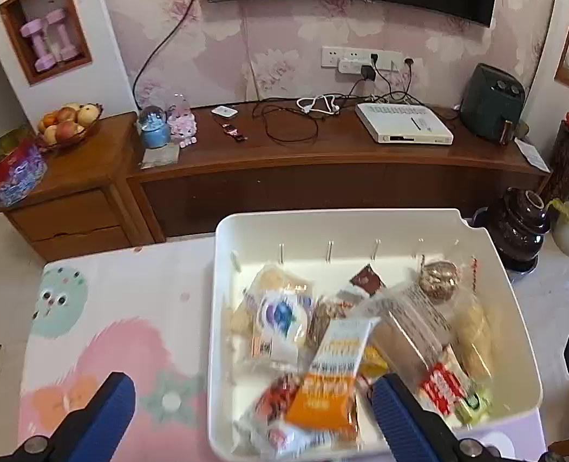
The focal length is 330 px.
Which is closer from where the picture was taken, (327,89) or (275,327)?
(275,327)

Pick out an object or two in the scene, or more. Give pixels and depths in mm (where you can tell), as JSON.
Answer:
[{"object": "snack packets", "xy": [322, 398], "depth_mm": 226}, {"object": "bin", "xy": [517, 301]}]

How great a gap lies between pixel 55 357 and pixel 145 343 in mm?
132

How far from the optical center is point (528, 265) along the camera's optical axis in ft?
3.581

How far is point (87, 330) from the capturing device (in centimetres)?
35.0

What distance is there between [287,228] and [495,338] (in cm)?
27.1

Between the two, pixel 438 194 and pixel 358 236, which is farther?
pixel 438 194

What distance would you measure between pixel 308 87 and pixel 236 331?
1.171 m

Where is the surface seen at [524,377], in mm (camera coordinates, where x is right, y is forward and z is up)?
(248, 247, -131)

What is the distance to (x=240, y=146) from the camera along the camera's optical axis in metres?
1.083

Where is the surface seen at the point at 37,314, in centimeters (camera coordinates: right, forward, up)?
(-34.4, 36.1, -10.3)

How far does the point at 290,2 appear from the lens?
98.5cm

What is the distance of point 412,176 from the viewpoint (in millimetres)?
1156

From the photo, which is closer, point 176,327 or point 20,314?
point 176,327

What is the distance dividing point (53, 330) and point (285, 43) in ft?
3.844

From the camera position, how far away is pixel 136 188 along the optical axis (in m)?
1.043

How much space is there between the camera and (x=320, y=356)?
0.889ft

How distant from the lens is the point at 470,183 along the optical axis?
1.199m
